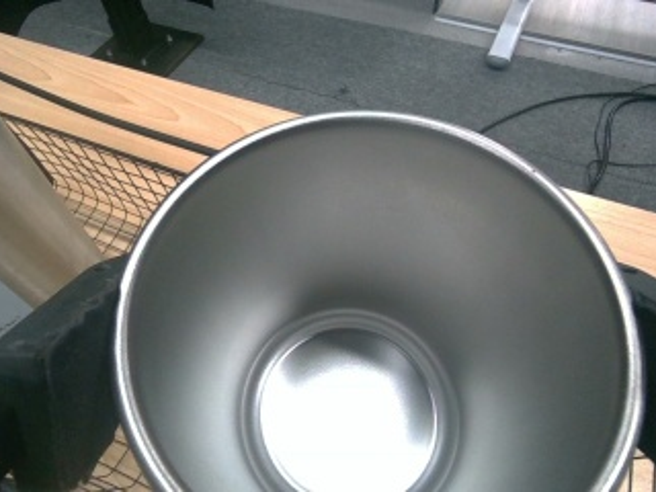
Checking: how far is the basket at pixel (89,175) from the cup at pixel (417,206) in cm? Format: JSON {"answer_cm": 31.3}
Which is farther away in this picture, the point at (579,386) or the basket at pixel (89,175)? Format: JSON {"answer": "basket at pixel (89,175)"}
How far does the point at (468,56) lie from the point of view of this shot in cm? Format: JSON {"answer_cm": 141.5}
Need depth of the point at (310,310) from the camera. Give it in cm. Format: JSON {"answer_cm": 10.9}
